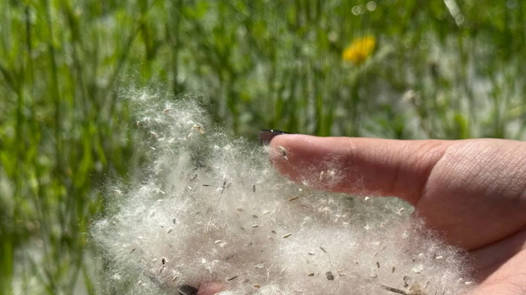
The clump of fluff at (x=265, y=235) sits 242mm from the camera.
